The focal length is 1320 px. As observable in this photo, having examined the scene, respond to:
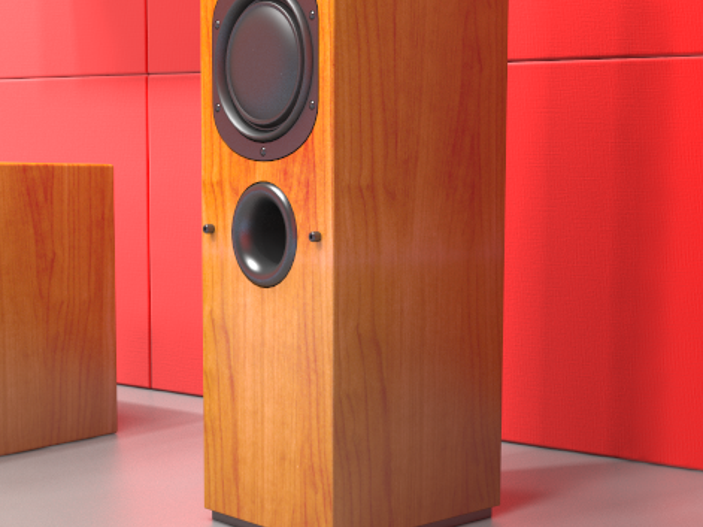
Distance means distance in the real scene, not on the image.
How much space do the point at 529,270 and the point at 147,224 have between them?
71 cm

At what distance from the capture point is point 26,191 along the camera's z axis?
1690 millimetres

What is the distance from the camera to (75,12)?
7.31ft

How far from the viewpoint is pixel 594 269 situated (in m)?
1.64

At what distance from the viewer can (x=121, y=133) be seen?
7.14ft

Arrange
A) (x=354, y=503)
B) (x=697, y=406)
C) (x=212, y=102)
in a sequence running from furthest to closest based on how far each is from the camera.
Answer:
(x=697, y=406) > (x=212, y=102) > (x=354, y=503)

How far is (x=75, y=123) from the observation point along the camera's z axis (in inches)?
88.3

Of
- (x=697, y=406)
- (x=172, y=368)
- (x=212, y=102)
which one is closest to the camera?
(x=212, y=102)

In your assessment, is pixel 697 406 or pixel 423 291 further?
pixel 697 406

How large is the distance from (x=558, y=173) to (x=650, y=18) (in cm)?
23

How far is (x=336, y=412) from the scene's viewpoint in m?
1.22

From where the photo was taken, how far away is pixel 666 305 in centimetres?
158

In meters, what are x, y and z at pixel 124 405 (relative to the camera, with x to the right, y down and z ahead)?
(-0.34, 0.21, 2.03)

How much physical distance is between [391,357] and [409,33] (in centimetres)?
30

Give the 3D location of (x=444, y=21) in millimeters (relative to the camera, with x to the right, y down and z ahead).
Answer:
(89, -232, 1276)

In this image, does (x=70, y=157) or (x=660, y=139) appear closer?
(x=660, y=139)

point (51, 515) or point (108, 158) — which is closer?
point (51, 515)

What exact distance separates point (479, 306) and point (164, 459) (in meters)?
0.52

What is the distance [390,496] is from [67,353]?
2.09 ft

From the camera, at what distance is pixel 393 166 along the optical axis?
1243 mm

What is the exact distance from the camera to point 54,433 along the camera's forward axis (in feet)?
5.71

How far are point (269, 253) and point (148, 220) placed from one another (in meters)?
0.88

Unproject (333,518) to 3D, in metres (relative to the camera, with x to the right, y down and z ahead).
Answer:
(-0.02, 0.23, 1.22)
